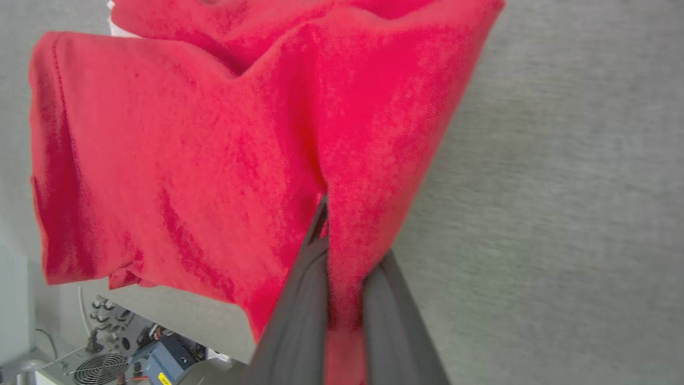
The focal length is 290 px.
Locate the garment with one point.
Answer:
(189, 147)

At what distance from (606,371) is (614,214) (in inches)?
2.84

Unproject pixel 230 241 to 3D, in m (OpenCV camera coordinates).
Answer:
(-0.057, 0.025, 0.146)

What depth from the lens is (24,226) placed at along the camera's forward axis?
0.834ft

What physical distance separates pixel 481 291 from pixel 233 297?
127mm

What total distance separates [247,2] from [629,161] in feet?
0.57

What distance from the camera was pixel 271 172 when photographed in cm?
12.4

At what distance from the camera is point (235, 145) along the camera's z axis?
128 millimetres

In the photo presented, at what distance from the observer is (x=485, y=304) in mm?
132

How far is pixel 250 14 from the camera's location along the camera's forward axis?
128mm

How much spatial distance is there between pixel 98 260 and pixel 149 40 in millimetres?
133

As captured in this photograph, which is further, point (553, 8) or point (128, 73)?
point (128, 73)

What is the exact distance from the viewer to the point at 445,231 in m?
0.13

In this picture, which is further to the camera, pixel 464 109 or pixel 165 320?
pixel 165 320

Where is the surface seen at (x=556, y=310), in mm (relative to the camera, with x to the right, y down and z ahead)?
(94, 52, 123)

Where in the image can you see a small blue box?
[169,366]

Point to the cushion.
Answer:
(380, 117)

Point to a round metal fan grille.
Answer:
(100, 371)

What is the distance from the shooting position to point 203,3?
0.13 metres

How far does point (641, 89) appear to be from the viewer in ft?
0.33
